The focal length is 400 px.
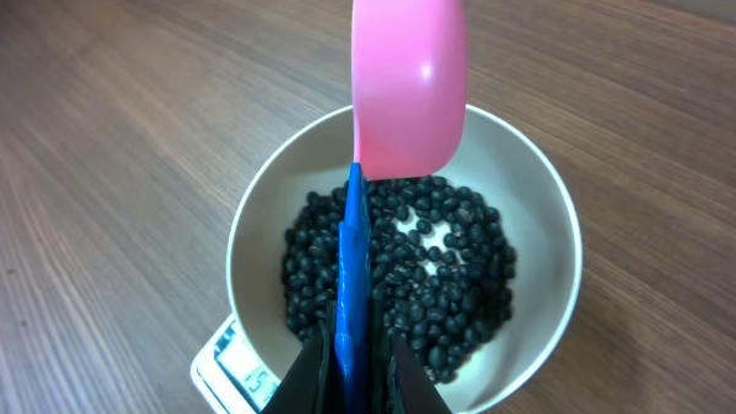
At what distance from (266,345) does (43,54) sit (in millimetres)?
566

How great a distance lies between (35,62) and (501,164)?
609mm

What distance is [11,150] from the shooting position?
442 mm

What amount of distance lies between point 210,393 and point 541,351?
0.213 m

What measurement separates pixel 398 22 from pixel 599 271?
229mm

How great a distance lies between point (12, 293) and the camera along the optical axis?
0.353 m

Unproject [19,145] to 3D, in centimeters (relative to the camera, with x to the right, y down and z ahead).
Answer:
(-39.7, -7.0, 44.4)

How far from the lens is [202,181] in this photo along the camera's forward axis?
14.31 inches

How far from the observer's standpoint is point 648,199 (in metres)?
0.276

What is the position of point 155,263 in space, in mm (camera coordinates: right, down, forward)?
(-181, 48, 335)

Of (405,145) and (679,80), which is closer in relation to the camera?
(405,145)

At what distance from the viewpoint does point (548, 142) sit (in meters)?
0.309

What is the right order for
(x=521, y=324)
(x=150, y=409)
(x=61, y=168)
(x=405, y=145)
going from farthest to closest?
(x=61, y=168) → (x=150, y=409) → (x=521, y=324) → (x=405, y=145)

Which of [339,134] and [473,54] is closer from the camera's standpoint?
[339,134]

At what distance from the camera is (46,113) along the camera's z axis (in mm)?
459

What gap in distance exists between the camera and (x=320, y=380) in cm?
7.3

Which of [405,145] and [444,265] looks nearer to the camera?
[405,145]

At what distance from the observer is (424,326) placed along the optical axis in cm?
21.4

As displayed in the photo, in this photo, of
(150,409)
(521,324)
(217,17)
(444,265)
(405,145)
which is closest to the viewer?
(405,145)

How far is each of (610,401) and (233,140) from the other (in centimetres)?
35.2

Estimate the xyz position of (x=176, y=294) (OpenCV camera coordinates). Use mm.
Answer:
(-155, 71, 318)

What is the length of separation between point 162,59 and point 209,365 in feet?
1.180

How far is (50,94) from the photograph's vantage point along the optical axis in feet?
1.553
